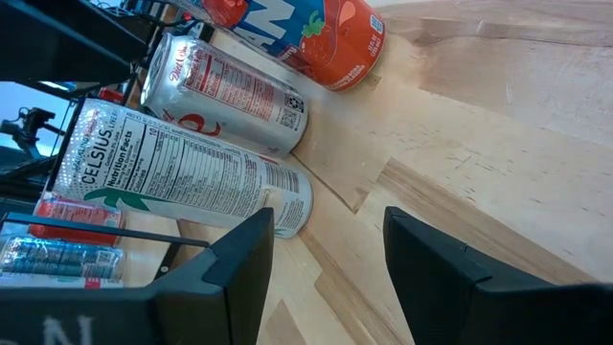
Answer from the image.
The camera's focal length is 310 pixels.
Measure point (132, 235) to the red can @ (321, 34), straight line. Round it. Say it as you would aloud.
twenty-six centimetres
If you measured straight from point (255, 14) to point (236, 321) with a ruler, what would you get? Round it. Say it as you would aloud.
seventeen centimetres
Which one is deeper in the image, point (132, 235) or the red can @ (321, 34)?
point (132, 235)
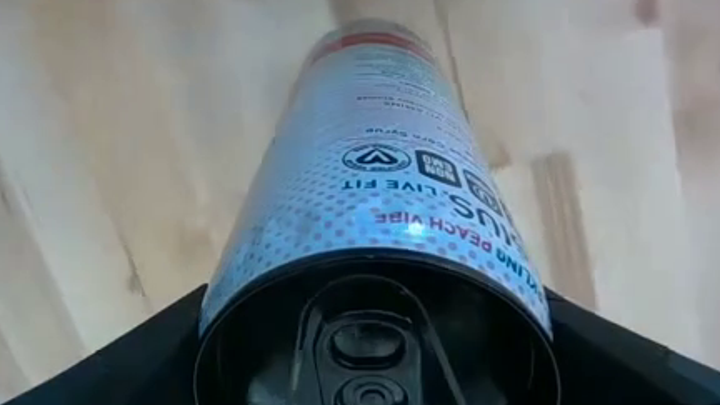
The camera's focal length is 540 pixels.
Measure point (24, 230) to the can @ (377, 290), straight line. Round it. Say it as you would aloud.
twenty-seven centimetres
If you measured straight from point (267, 85) to point (655, 60) with a ruler, what would you get? Round it. Say it as you would aloud.
seventeen centimetres
Which one is deeper in the image, the can @ (377, 290) or point (655, 60)?
point (655, 60)
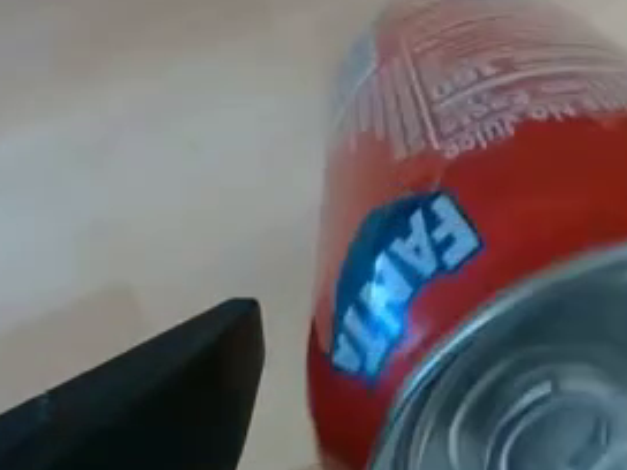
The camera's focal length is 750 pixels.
Measure point (349, 1) to point (14, 26), straight line. Round it. Say it as you would aloud.
eight centimetres
If you measured straight from point (84, 358) to point (326, 56) with a ruler, what would you get? Round it. Say it as you would aloud.
eleven centimetres
Which one is deeper in the image, point (277, 443) or point (14, 26)?
point (277, 443)
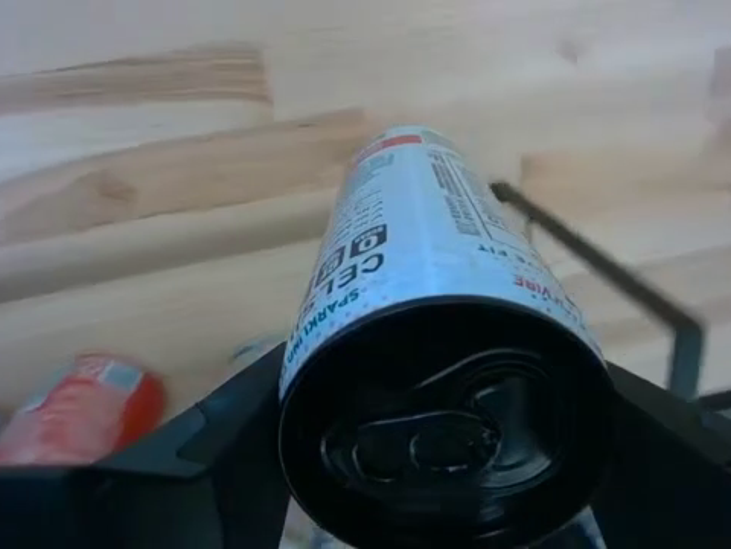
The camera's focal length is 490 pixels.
Measure point (207, 330) to point (15, 348), straight line. Round it. Say it as you would aloud.
ten centimetres
If you measured straight from point (38, 270) to point (0, 462) with a ruler, what would you get? Round it. Say it as you would aloud.
fourteen centimetres
Which one is deeper in the image, point (38, 270) or point (0, 462)?
point (38, 270)
